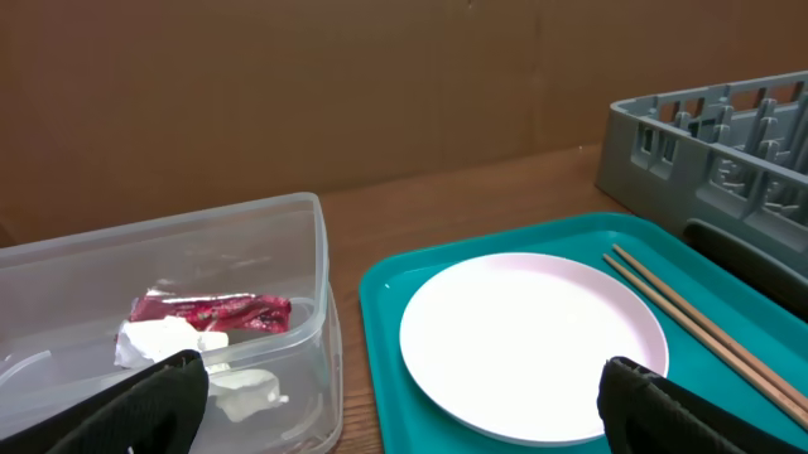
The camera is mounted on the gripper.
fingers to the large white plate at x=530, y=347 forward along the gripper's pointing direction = 16.6 cm
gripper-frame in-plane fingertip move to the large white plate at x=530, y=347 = Right: 9.5 cm and down: 14.4 cm
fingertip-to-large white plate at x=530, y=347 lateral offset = Right: 9.5 cm
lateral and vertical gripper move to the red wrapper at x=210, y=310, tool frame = Left: 15.3 cm and down: 12.8 cm
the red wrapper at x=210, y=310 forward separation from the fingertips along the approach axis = 18.9 cm
